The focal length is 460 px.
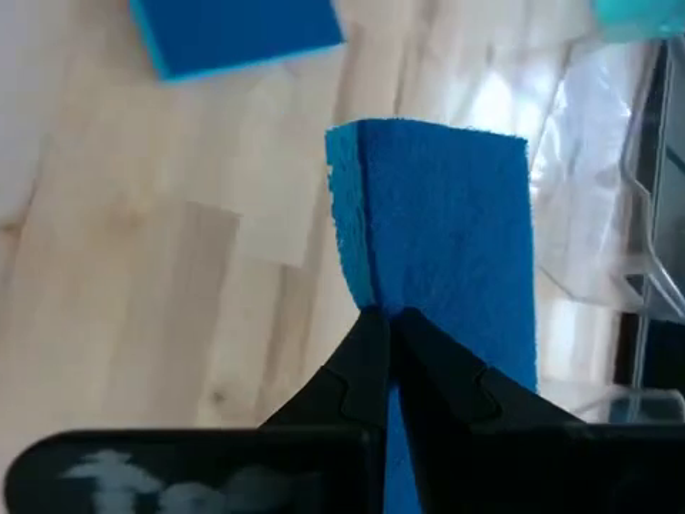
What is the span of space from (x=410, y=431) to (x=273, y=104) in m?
0.20

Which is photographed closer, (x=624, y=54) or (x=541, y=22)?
(x=541, y=22)

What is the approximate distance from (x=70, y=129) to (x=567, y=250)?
391mm

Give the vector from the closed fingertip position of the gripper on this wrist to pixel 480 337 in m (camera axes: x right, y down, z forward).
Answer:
(0.022, 0.003, 0.013)

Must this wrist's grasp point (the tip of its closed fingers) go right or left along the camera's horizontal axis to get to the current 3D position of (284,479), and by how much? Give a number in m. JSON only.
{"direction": "left", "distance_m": 0.018}

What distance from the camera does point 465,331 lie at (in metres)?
0.12

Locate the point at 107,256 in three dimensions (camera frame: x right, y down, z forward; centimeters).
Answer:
(-10.1, 0.0, 20.3)

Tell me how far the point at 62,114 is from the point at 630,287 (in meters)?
0.53

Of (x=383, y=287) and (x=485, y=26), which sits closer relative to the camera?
(x=383, y=287)

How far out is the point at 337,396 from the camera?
66 millimetres

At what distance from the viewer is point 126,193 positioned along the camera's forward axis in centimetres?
20.7

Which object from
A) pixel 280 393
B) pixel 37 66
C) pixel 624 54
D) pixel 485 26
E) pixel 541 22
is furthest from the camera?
pixel 624 54

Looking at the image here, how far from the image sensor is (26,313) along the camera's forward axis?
7.30 inches

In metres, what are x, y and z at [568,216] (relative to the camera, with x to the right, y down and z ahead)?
(0.208, -0.037, 0.418)

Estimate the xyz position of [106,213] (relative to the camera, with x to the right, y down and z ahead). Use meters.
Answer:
(-0.102, -0.019, 0.202)

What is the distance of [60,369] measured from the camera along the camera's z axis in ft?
0.63

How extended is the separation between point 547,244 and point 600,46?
0.23 meters

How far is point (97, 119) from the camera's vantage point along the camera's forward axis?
201mm

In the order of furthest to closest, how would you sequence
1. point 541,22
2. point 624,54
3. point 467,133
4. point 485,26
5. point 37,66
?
1. point 624,54
2. point 541,22
3. point 485,26
4. point 37,66
5. point 467,133

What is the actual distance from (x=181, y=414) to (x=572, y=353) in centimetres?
35.8

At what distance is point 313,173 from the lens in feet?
0.86

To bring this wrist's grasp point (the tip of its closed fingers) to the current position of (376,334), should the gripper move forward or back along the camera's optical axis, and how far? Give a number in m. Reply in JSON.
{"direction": "back", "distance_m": 0.020}

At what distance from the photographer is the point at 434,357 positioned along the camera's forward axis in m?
0.08

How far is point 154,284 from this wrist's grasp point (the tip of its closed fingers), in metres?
0.14

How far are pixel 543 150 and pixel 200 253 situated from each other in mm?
309

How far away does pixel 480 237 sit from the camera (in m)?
0.12

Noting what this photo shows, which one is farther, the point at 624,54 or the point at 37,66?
the point at 624,54
